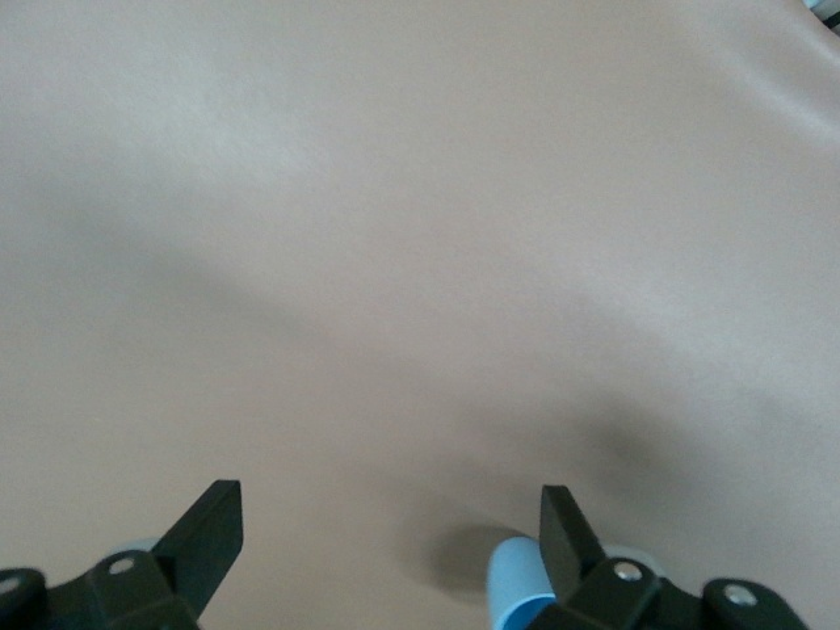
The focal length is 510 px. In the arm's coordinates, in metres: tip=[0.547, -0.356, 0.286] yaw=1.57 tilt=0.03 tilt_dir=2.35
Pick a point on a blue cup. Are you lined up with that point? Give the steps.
Blue cup: at (520, 591)
Spot straight below the gripper: (407, 367)
Gap right in the image: about 0.082 m
Gap up in the image: about -0.154 m
Image right, in the arm's axes = (cos(yaw), sin(yaw)) = (cos(1.57), sin(1.57)) = (0.001, 1.000)
Image up, in the arm's axes = (-sin(yaw), cos(yaw)) = (-1.000, 0.001)
Move = gap right * image right + gap up * image up = 0.082 * (0.001, 1.000) + (-0.154) * (-1.000, 0.001) = (0.154, 0.082) m
New position = tip + move = (0.547, -0.356) + (0.154, 0.082) = (0.701, -0.274) m
Distance to move = sqrt(0.154^2 + 0.082^2) = 0.174 m
Lined up (within 0.02 m)? 0.174 >= 0.02, so no
